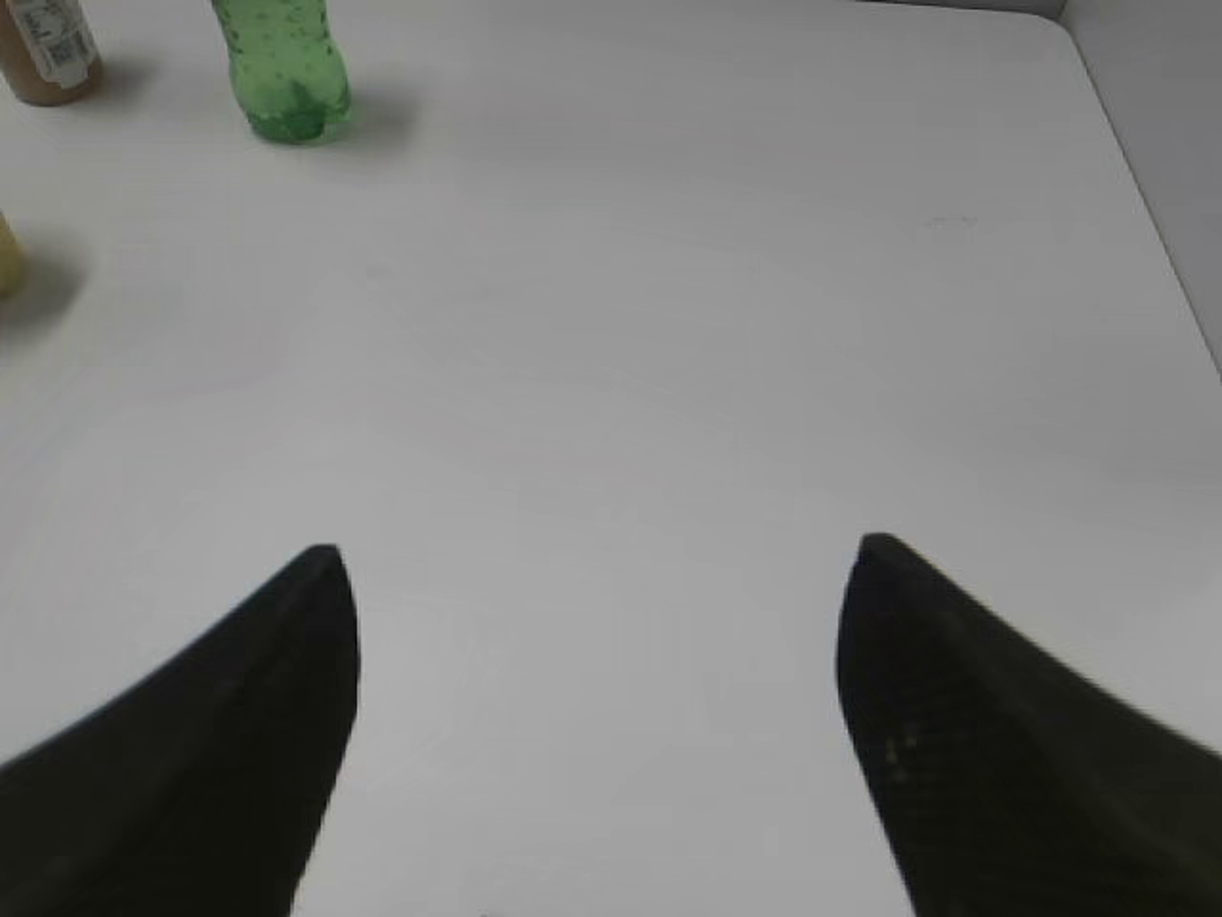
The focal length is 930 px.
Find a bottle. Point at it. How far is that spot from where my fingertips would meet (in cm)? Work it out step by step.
Where the fingertips would meet: at (606, 620), depth ≈ 12.1 cm
Bottle: at (287, 65), depth ≈ 47.8 cm
Ahead = object depth − fingertip depth = 47.8 − 12.1 = 35.7 cm
Right of the fingertips ≈ -16.5 cm
Down from the fingertips ≈ -20.7 cm
Total distance = √(ahead² + right² + down²) = √(35.7² + (-16.5)² + (-20.7)²) = 44.4 cm
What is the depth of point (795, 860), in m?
0.307
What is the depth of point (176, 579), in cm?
35.5
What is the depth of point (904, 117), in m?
0.551
